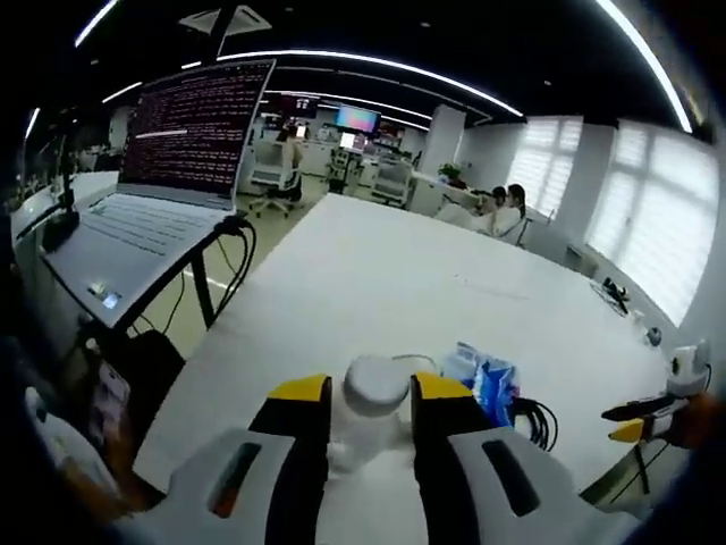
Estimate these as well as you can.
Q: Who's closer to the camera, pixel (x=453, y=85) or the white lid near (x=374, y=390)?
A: white lid near (x=374, y=390)
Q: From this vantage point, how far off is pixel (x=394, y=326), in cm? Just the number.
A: 41.0
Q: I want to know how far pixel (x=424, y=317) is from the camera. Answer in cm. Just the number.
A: 45.2
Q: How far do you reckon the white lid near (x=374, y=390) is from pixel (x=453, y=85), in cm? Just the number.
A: 573.3
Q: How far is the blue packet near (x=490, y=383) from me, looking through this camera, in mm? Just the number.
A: 290
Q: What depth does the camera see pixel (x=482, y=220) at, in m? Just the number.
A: 2.233
